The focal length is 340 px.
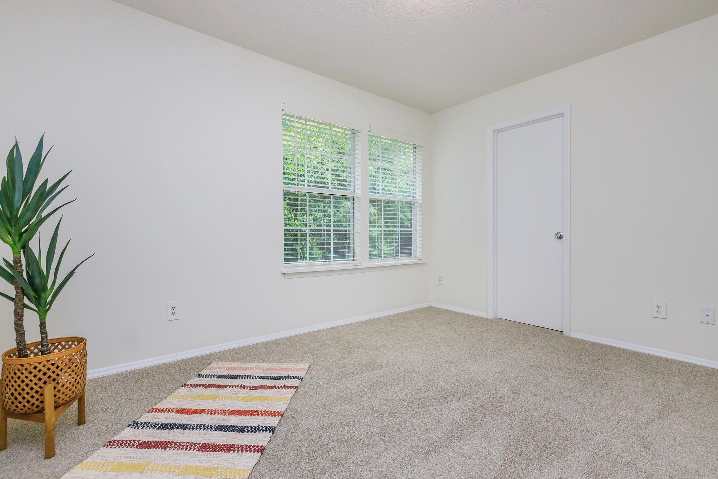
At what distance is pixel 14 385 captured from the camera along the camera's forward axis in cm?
139

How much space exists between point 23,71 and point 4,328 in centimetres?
150

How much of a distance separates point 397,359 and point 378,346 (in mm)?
326

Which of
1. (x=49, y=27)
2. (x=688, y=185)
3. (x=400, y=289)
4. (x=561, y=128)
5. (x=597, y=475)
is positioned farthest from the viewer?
(x=400, y=289)

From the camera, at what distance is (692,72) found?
8.04 feet

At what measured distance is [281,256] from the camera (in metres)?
3.06

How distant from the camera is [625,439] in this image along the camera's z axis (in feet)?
5.00

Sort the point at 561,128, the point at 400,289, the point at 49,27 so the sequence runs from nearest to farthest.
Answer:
the point at 49,27
the point at 561,128
the point at 400,289

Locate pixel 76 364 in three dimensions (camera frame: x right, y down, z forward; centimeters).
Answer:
(-126, 56, 154)

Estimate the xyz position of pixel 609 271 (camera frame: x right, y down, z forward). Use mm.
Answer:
(2124, 267, 2880)

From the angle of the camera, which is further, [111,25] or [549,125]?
[549,125]

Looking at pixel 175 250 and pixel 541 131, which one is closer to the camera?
pixel 175 250

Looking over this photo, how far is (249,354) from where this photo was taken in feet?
8.70

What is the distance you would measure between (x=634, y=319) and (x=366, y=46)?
3102 millimetres

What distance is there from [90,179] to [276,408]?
6.09ft

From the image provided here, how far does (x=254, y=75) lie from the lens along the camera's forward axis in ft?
9.53

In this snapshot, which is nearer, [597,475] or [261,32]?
[597,475]

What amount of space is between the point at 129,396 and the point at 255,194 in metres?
1.64

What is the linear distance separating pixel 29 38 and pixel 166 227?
4.30 ft

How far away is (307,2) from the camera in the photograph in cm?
225

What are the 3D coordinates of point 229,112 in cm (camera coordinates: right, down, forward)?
(-105, -103, 277)

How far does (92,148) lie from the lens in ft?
7.25

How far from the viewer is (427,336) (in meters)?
3.11
